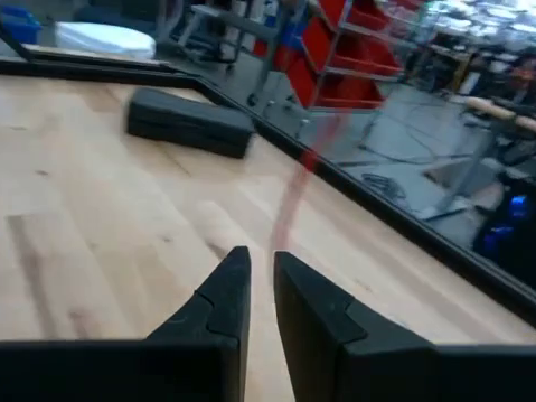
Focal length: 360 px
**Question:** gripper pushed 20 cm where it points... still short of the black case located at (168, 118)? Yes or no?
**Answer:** Yes

